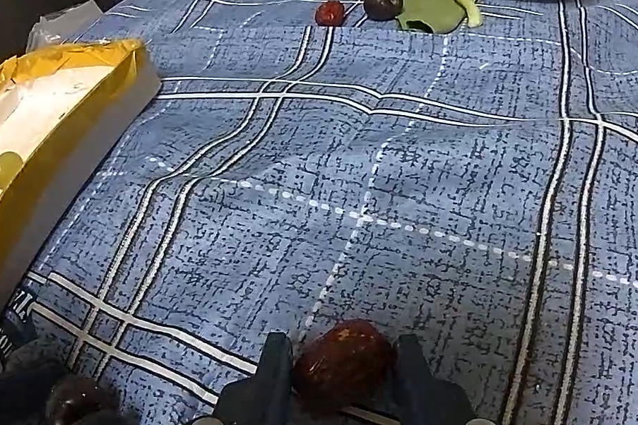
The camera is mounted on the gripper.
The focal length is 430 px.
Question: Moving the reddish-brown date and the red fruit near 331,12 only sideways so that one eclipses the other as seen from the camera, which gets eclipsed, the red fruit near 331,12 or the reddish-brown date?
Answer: the red fruit

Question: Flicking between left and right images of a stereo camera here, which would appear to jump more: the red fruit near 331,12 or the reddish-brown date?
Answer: the reddish-brown date

